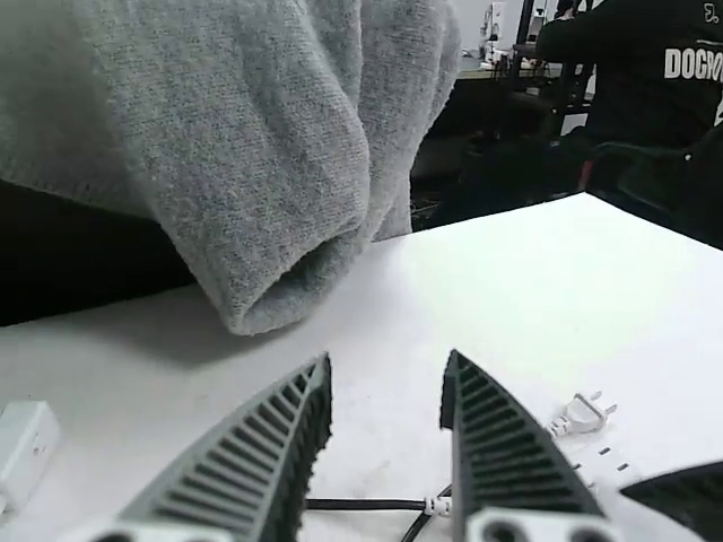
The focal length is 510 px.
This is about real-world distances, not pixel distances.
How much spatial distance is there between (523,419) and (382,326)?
0.802 feet

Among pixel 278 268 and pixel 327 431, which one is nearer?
pixel 327 431

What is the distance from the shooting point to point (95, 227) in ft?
1.220

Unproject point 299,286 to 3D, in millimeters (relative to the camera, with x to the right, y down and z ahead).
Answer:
(-36, 13, 342)

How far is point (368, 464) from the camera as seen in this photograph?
0.256m

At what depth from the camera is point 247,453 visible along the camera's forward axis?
0.095 meters

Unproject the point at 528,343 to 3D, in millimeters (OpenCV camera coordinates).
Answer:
(117, 52, 343)

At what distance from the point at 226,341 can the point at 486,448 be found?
25.2 cm

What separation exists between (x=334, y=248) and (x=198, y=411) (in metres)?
0.134

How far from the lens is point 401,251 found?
1.367 ft

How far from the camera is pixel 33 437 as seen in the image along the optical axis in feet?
0.801

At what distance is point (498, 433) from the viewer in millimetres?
93

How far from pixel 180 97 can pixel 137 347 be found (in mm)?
148

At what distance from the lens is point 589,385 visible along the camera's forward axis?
0.320 m

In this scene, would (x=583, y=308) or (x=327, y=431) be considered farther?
(x=583, y=308)

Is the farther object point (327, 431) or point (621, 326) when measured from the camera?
point (621, 326)

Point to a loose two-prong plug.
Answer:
(583,412)

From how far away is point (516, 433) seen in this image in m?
0.093
